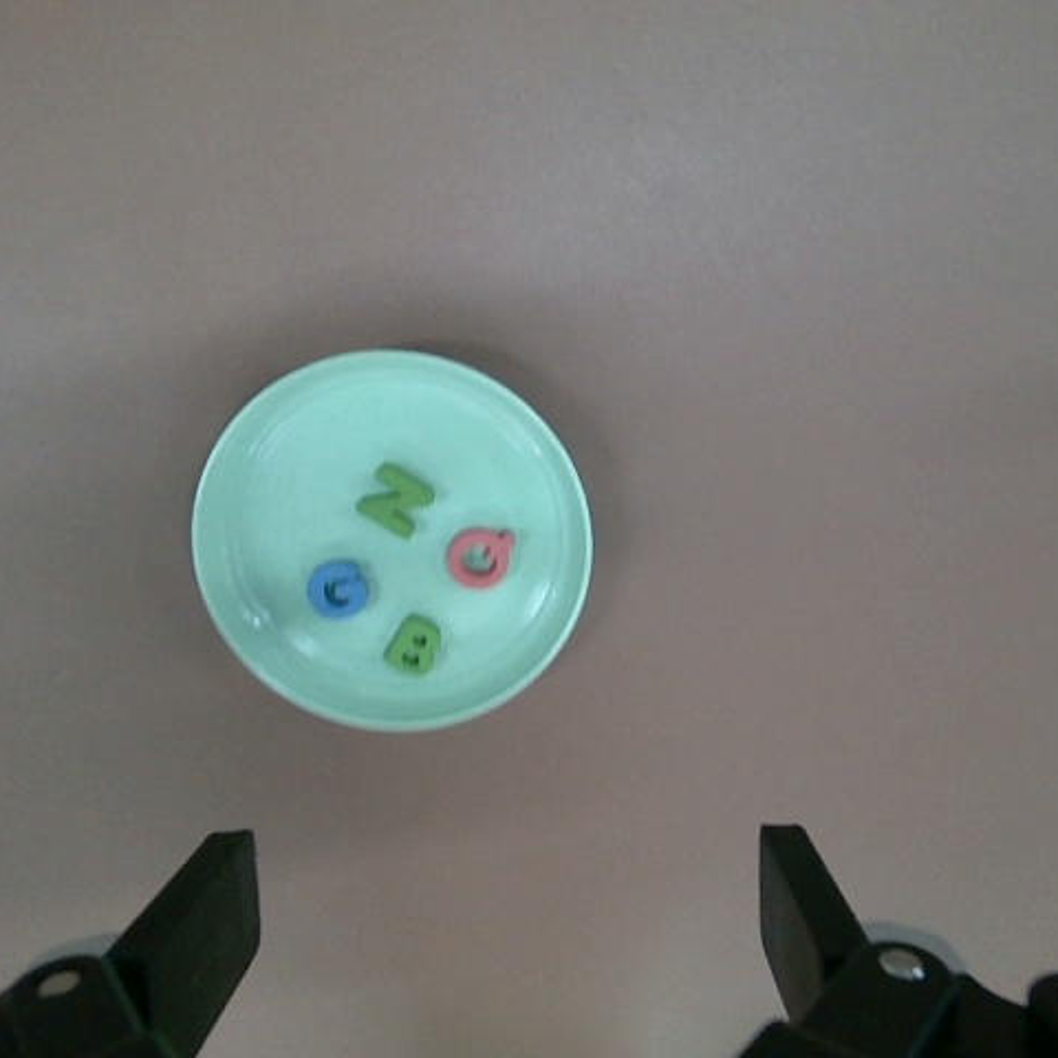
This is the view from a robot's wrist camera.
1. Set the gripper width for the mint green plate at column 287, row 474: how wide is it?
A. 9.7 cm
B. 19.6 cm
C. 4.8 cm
B.
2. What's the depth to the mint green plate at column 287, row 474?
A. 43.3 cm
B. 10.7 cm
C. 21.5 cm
A.
